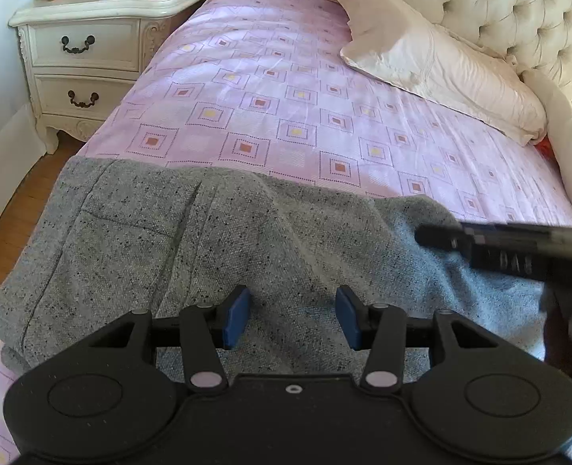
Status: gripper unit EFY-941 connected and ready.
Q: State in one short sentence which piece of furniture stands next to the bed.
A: A nightstand with drawers stands next to the bed.
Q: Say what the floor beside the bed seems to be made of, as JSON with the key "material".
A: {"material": "wood"}
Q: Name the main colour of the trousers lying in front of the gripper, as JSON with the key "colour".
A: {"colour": "grey"}
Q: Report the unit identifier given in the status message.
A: EFY-941
Q: What's the z-distance of the nightstand at column 85, row 43 from the camera? Use cm.
A: 48.8 centimeters
